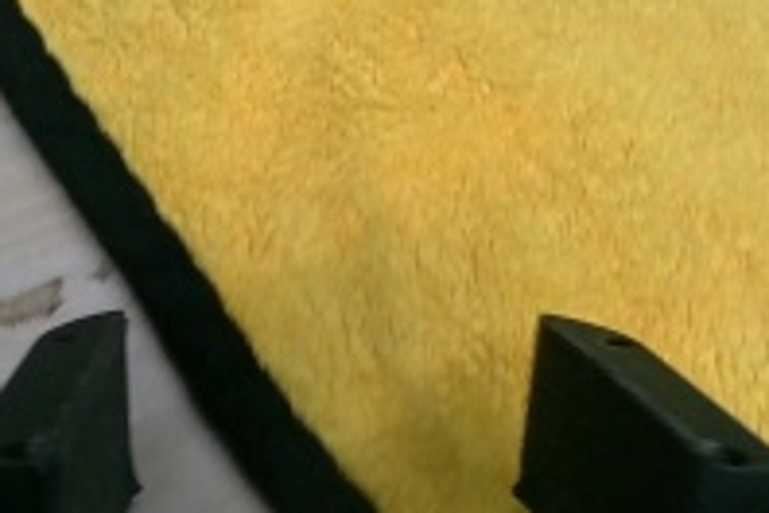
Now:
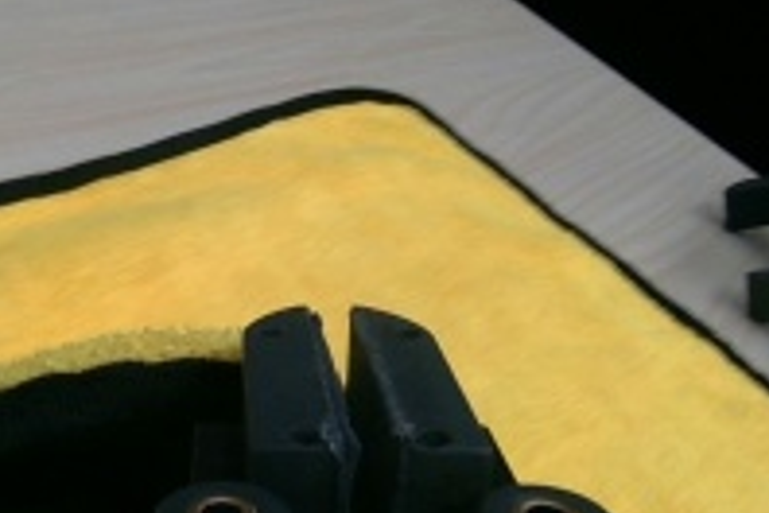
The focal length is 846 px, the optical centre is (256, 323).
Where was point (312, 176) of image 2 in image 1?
out of view
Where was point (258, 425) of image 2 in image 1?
on the gripper
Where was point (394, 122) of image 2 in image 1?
out of view
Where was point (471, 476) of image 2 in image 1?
on the gripper
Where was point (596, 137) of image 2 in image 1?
out of view
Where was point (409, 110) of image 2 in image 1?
out of view
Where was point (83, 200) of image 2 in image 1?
out of view
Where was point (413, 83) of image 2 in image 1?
out of view
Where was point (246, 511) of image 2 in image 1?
on the gripper
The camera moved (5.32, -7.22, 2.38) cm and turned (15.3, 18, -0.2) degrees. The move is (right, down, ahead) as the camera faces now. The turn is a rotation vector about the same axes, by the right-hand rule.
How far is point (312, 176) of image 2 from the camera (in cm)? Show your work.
Same point in image 1: out of view, so can't triangulate
Estimated depth ≈ 30.6 cm
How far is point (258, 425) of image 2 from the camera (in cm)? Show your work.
Same point in image 1: it moves with the camera, so can't triangulate
Estimated depth ≈ 8.2 cm
